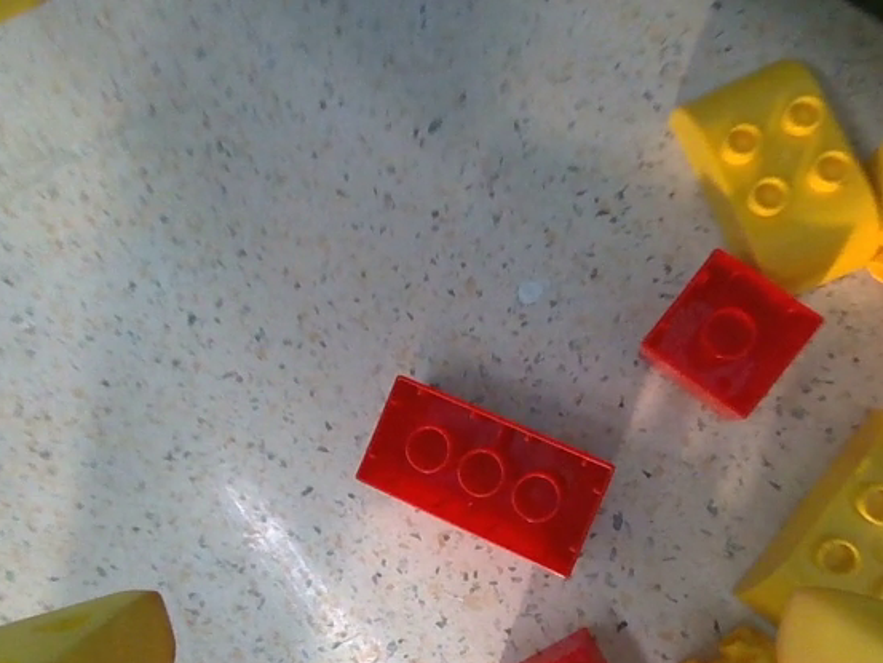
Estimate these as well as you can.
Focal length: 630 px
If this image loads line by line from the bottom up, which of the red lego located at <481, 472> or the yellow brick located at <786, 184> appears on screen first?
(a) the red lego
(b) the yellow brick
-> (a) the red lego
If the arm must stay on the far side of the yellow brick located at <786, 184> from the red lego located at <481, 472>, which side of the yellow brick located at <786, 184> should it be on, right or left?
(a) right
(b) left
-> (a) right
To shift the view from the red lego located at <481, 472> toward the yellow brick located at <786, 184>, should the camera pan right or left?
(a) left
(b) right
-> (b) right
